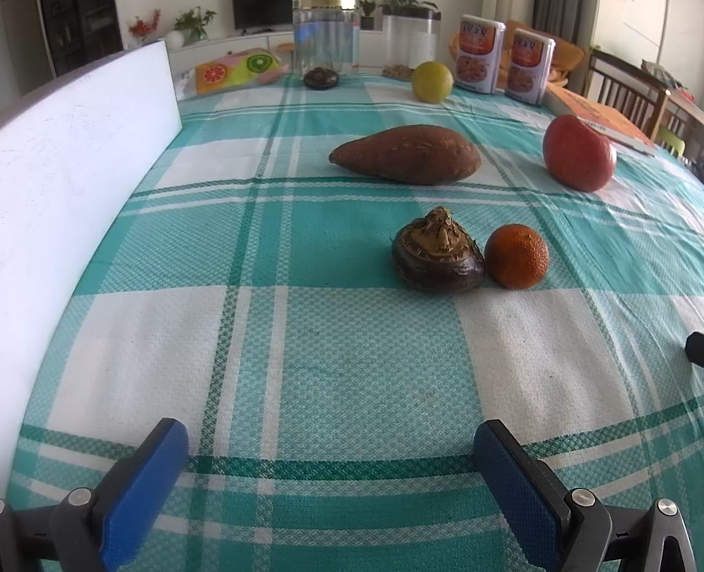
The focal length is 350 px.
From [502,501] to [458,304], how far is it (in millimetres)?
88

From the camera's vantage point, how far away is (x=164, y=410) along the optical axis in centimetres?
10.8

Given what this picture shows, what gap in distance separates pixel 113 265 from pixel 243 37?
8.989 feet

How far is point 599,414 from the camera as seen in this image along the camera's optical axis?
11.1cm

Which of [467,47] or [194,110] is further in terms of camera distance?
[467,47]

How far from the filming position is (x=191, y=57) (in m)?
2.056

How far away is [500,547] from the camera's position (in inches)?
3.15

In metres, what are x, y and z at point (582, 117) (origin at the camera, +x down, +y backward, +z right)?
(-0.253, -0.384, 0.335)

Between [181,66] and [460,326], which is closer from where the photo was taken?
[460,326]

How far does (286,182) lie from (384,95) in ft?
0.769

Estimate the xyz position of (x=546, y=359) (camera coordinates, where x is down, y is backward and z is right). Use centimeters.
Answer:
(2.9, -13.1, 8.4)

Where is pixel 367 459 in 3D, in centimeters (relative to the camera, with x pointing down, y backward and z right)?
(5.6, -10.3, 0.6)

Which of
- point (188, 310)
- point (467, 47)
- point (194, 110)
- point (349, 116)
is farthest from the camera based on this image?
point (467, 47)

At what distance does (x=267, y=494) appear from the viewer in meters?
0.092

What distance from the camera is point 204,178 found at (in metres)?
0.221

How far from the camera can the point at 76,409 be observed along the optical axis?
103 millimetres

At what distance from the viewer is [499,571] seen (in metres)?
0.074

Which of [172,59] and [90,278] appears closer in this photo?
[90,278]

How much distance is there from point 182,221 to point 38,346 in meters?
0.109

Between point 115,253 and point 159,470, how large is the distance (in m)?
0.142

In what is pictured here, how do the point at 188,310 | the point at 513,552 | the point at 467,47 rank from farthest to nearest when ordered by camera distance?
1. the point at 467,47
2. the point at 188,310
3. the point at 513,552

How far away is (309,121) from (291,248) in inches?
7.28

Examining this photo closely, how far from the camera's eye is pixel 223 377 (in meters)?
0.120
